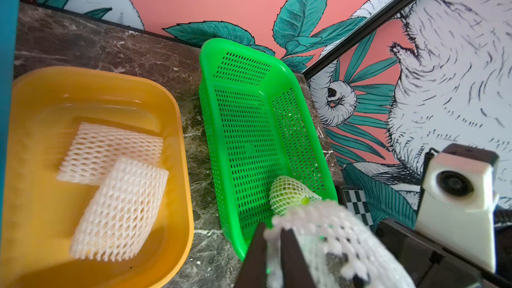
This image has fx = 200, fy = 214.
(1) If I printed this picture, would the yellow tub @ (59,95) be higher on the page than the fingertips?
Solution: Yes.
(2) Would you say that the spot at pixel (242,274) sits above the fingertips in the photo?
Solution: No.
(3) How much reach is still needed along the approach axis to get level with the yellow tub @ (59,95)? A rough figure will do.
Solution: 17 cm or so.
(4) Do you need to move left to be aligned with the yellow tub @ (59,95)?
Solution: yes
